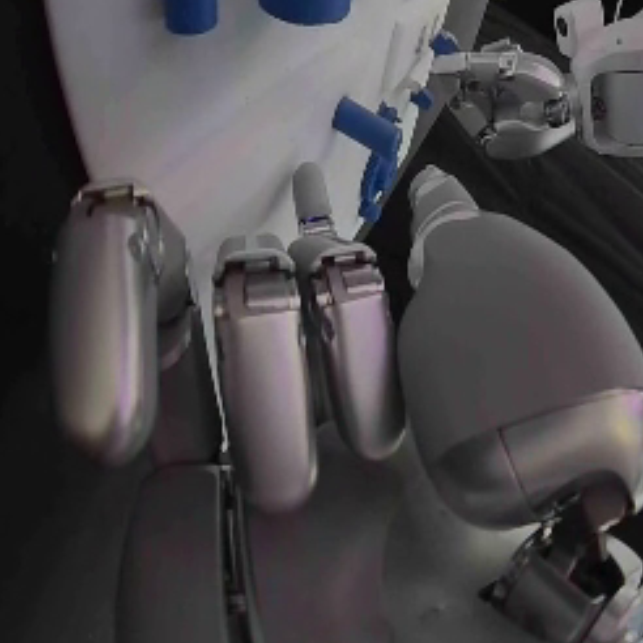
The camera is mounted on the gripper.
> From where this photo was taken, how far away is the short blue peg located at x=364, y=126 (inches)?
6.5 inches
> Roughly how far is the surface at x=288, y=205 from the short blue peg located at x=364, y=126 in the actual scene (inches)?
2.0 inches
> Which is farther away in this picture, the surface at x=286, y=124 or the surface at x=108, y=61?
the surface at x=286, y=124
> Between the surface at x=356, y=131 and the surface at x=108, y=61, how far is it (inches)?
4.9 inches
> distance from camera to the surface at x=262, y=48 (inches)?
4.6 inches
